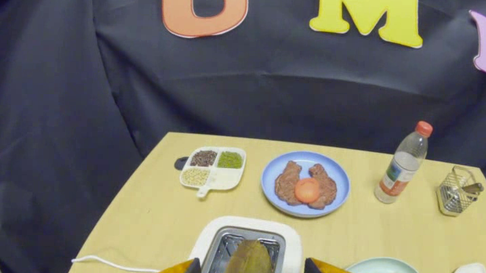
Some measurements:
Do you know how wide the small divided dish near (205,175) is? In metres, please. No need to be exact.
approx. 0.16 m
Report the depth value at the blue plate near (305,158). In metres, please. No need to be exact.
approx. 0.57 m
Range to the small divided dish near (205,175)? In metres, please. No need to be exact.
approx. 0.52 m
